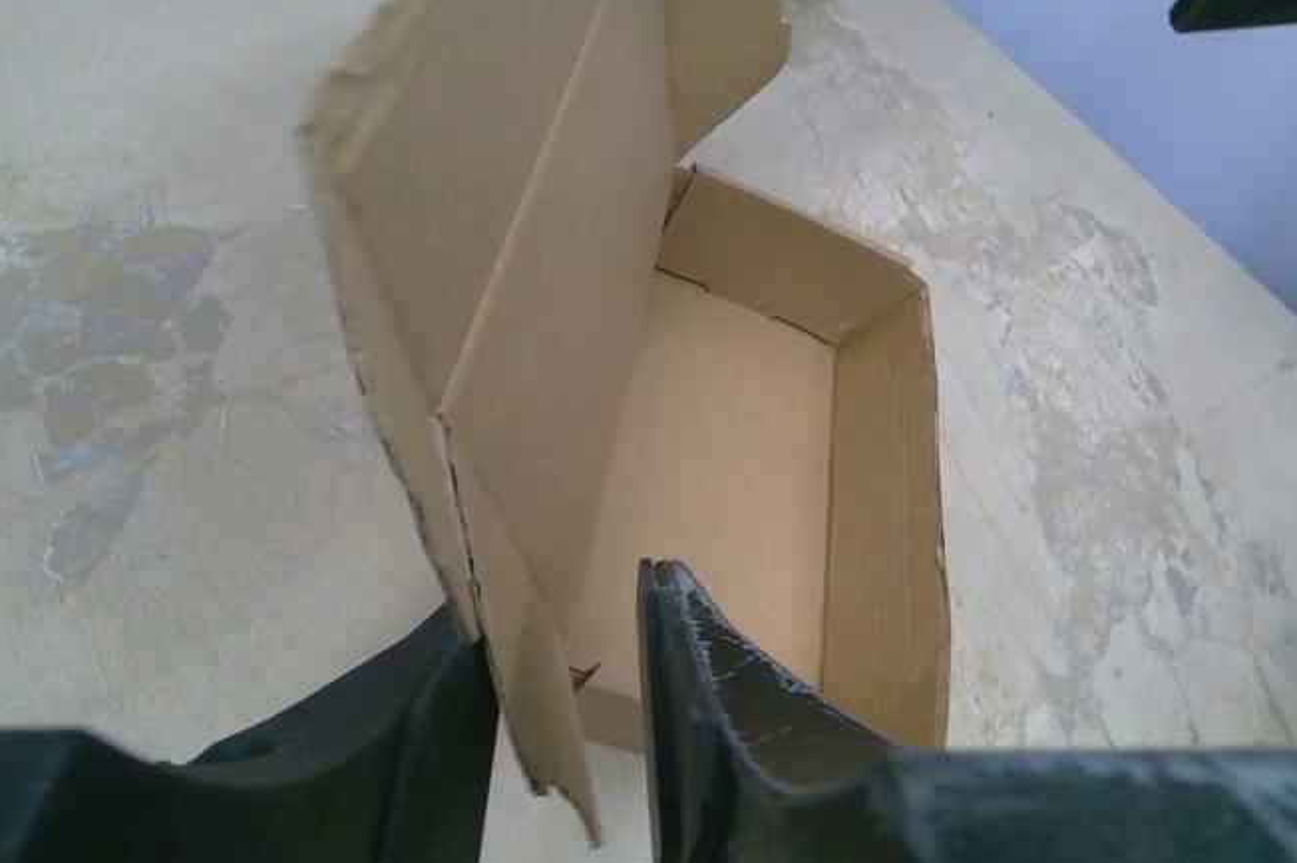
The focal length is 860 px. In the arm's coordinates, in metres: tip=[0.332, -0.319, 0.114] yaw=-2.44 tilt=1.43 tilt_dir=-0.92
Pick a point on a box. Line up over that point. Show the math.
Box: at (677, 372)
Going straight down, the gripper lands at: (470, 719)
Error right in the image: about 0.061 m
Error up in the image: about 0.126 m
Image right, in the arm's axes = (cos(yaw), sin(yaw)) = (cos(-2.44), sin(-2.44)) = (-0.764, -0.645)
Image up, in the arm's axes = (-sin(yaw), cos(yaw)) = (0.645, -0.764)
Move = error right * image right + error up * image up = 0.061 * (-0.764, -0.645) + 0.126 * (0.645, -0.764) = (0.035, -0.136) m
New position = tip + move = (0.332, -0.319) + (0.035, -0.136) = (0.367, -0.455) m
Length of the move = sqrt(0.035^2 + (-0.136)^2) = 0.140 m
Lined up before the move (within 0.02 m)? 0.140 >= 0.02, so no
